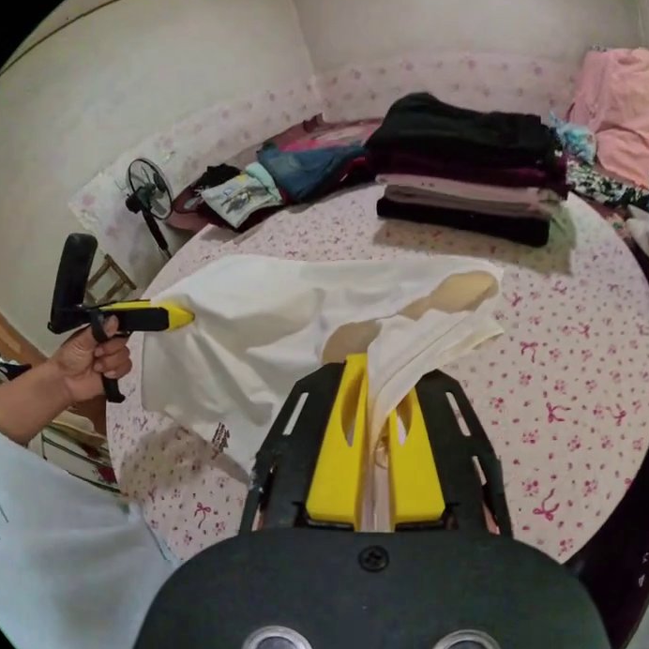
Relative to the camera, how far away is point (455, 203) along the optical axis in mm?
385

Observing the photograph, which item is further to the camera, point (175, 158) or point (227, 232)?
point (175, 158)

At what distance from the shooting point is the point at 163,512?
0.851ft

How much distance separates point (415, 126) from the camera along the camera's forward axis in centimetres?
34.9

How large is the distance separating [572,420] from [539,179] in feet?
1.024

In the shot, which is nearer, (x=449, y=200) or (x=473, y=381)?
(x=473, y=381)

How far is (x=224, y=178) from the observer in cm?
155.2

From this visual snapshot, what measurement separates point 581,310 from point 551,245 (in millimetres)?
151

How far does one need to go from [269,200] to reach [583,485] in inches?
31.33

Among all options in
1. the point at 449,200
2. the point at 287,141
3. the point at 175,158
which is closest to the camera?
the point at 449,200

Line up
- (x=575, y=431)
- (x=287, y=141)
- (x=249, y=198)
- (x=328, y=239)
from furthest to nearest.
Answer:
(x=287, y=141) > (x=249, y=198) > (x=328, y=239) > (x=575, y=431)

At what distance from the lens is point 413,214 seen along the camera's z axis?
0.455 meters

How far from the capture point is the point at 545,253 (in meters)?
0.317

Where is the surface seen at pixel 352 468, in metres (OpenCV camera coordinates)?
(0.007, 0.039, 0.066)

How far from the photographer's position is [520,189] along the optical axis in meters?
0.283

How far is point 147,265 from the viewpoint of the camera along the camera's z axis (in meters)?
1.526

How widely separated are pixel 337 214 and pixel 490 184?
33.6 cm

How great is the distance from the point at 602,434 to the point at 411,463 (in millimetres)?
269

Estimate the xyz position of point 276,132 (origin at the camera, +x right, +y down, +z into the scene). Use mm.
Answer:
(-454, -1581, 1900)

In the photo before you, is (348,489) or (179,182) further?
(179,182)

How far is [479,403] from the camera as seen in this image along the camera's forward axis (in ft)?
0.733

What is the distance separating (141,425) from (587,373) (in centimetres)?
63.2

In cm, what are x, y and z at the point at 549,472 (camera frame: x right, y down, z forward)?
(20.0, 13.0, 15.4)
